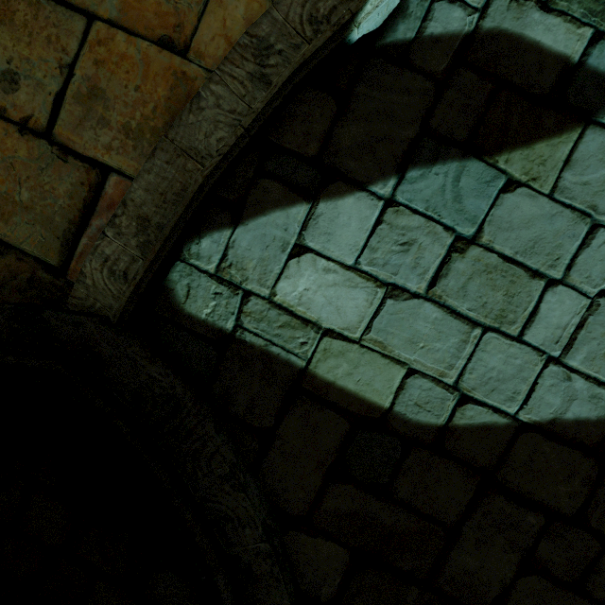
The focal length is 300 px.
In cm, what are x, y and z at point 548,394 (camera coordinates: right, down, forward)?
(138, 52, 170)

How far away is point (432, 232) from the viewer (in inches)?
65.8

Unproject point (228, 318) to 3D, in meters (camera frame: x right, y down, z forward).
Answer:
(-0.44, 0.09, 1.78)

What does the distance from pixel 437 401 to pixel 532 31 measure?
79.5 inches

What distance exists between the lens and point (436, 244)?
66.2 inches

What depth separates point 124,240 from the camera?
1702 mm

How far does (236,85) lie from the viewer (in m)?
1.60

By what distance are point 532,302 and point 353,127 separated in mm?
1380

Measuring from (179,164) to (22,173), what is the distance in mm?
937

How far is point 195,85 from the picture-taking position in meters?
1.63

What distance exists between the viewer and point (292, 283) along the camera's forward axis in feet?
5.72

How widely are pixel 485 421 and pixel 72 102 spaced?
294cm

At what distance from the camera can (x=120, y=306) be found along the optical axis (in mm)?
1706

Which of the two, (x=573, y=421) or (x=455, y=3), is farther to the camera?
(x=573, y=421)

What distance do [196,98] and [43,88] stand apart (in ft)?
2.90

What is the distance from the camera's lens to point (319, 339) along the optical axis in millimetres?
1766

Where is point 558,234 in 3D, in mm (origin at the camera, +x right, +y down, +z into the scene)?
(1379, -364, 1631)

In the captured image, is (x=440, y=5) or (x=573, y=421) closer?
(x=440, y=5)

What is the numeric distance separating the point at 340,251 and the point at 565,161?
1274 mm

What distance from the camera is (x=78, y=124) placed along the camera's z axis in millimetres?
1691
